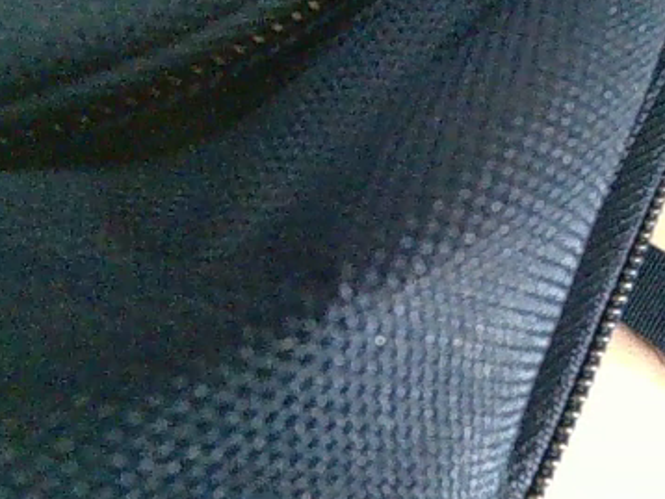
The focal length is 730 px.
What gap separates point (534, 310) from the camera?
0.083 m

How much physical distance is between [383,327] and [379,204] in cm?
1.4

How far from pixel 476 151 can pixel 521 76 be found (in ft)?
0.044

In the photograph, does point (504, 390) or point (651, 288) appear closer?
point (504, 390)

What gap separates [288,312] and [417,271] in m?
0.014

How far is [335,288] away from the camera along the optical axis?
0.072 metres

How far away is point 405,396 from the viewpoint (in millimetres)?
73

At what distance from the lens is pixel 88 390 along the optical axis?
6.9 cm

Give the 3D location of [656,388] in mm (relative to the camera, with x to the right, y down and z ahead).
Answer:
(84, 36, 179)

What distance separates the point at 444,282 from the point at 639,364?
0.125 metres

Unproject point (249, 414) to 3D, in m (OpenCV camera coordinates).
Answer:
(-0.008, 0.016, 0.069)

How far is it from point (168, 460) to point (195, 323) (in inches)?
0.52

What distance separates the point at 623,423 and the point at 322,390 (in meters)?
0.131

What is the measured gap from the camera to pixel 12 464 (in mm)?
67

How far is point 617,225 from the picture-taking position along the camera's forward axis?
103 mm

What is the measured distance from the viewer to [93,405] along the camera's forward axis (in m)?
0.068

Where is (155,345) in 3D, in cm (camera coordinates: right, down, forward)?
(-1.7, 0.9, 7.1)

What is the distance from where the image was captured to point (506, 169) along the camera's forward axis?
0.082 metres

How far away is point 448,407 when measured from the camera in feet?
0.247

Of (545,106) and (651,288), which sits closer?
(545,106)
